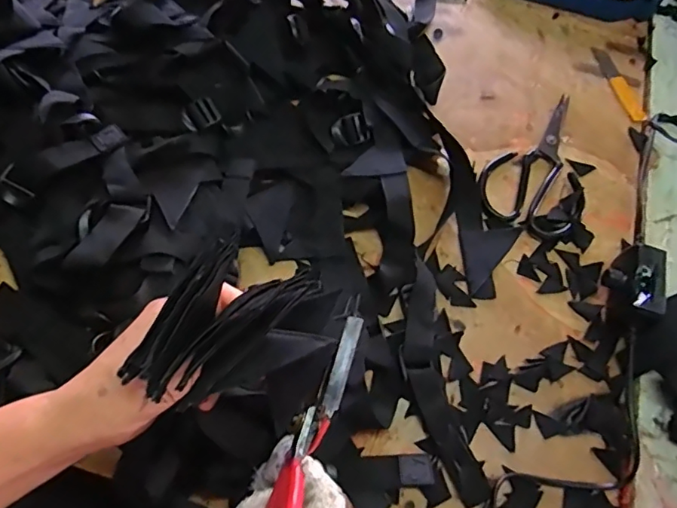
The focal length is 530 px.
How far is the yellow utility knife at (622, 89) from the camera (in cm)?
59.6
